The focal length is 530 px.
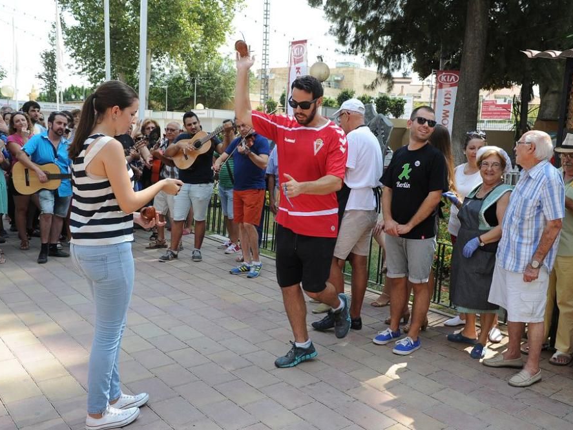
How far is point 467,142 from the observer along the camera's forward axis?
5.25 metres

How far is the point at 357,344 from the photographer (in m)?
4.68

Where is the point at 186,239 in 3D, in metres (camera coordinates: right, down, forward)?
(-1.68, 0.41, 8.88)

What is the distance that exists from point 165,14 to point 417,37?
25691 millimetres

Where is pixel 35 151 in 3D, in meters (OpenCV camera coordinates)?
(-3.43, -0.87, 7.29)

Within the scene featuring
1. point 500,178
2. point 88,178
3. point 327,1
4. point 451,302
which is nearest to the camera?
point 88,178

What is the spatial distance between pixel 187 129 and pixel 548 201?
5.21 m

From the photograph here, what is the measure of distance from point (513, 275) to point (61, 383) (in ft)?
11.2

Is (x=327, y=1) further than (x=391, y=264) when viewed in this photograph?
Yes

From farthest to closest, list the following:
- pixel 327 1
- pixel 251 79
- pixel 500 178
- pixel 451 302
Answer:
1. pixel 251 79
2. pixel 327 1
3. pixel 451 302
4. pixel 500 178

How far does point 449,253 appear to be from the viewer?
6869mm

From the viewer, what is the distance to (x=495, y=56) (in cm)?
1239

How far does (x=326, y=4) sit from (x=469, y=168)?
29.3 feet

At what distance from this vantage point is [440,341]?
4858 mm

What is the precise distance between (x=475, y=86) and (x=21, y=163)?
9.21 meters

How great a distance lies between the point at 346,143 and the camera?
4.07 m

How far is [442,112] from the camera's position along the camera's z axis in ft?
41.6

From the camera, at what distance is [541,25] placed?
11.1 m

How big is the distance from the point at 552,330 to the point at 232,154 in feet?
14.7

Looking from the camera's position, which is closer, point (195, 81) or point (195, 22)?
point (195, 22)

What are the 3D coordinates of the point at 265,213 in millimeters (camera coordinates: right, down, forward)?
(-340, -32, 8726)

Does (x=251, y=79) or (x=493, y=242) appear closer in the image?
(x=493, y=242)

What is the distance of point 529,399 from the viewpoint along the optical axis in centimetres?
373
